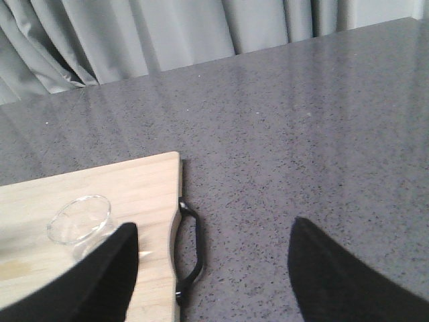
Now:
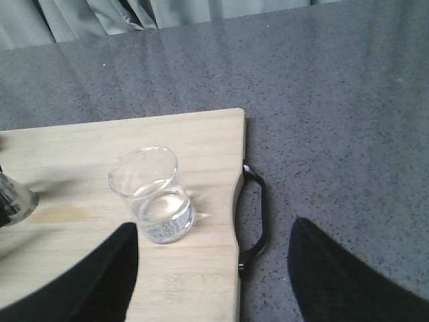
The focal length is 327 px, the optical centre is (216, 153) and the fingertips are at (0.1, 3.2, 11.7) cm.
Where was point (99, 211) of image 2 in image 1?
[44, 263]
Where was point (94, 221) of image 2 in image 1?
[39, 273]
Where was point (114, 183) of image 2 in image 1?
[54, 234]
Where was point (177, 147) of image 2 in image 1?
[118, 194]
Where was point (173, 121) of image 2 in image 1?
[114, 169]
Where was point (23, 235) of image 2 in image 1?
out of view
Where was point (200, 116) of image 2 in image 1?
[138, 162]
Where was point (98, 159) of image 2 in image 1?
[41, 214]
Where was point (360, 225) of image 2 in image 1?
[280, 242]
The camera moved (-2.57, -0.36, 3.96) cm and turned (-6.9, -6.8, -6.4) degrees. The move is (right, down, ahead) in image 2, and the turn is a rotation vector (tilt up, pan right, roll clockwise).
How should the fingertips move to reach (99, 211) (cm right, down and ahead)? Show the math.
Same point in image 1: (44, 263)
Lens distortion: small, but the parallax is too slight for a reliable depth
Estimated depth ≈ 28.9 cm
Right of the camera = (x - centre x) * depth / focal length = (99 - 216) * 28.9 / 327 = -10.3 cm
Down from the camera = (y - centre y) * depth / focal length = (211 - 153) * 28.9 / 327 = 5.1 cm
From the fingertips = (right, down, depth) - fingertips = (-10.3, 5.1, 28.9) - (0.1, 3.2, 11.7) = (-10.4, 1.9, 17.2) cm
Between the fingers? no
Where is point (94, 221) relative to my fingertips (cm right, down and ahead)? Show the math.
Same point in image 1: (39, 273)
Lens distortion: small, but the parallax is too slight for a reliable depth
Estimated depth ≈ 28.2 cm
Right of the camera ≈ -10.5 cm
Down from the camera ≈ 5.7 cm
From the fingertips = (right, down, depth) - fingertips = (-10.5, 5.7, 28.2) - (0.1, 3.2, 11.7) = (-10.6, 2.5, 16.5) cm
Between the fingers? no
